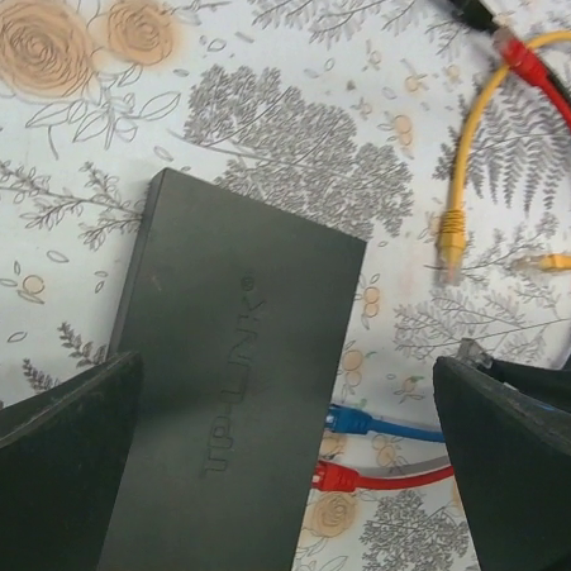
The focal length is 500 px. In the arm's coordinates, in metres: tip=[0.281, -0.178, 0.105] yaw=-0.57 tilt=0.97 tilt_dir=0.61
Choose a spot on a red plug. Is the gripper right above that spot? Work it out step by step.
Red plug: pixel (513, 51)
Where the gripper would land: (214, 350)
Error right in the image ~ 0.186 m
Error up in the image ~ 0.171 m
Image right, in the arm's axes = (cos(yaw), sin(yaw)) = (cos(-0.57), sin(-0.57)) = (0.842, -0.540)
Image up, in the arm's axes = (-sin(yaw), cos(yaw)) = (0.540, 0.842)
Move = error right * image right + error up * image up = 0.186 * (0.842, -0.540) + 0.171 * (0.540, 0.842) = (0.249, 0.044) m
New position = tip + move = (0.281, -0.178) + (0.249, 0.044) = (0.530, -0.134) m
Distance to move = sqrt(0.249**2 + 0.044**2) = 0.253 m
Lined up (within 0.02 m)? 0.253 >= 0.02, so no
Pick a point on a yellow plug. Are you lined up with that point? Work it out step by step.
Yellow plug: pixel (451, 234)
Where the gripper would land: (214, 350)
Error right in the image ~ 0.146 m
Error up in the image ~ 0.059 m
Image right, in the arm's axes = (cos(yaw), sin(yaw)) = (cos(-0.57), sin(-0.57)) = (0.842, -0.540)
Image up, in the arm's axes = (-sin(yaw), cos(yaw)) = (0.540, 0.842)
Move = error right * image right + error up * image up = 0.146 * (0.842, -0.540) + 0.059 * (0.540, 0.842) = (0.155, -0.029) m
New position = tip + move = (0.281, -0.178) + (0.155, -0.029) = (0.436, -0.207) m
Distance to move = sqrt(0.155**2 + (-0.029)**2) = 0.158 m
Lined up (within 0.02 m)? 0.158 >= 0.02, so no
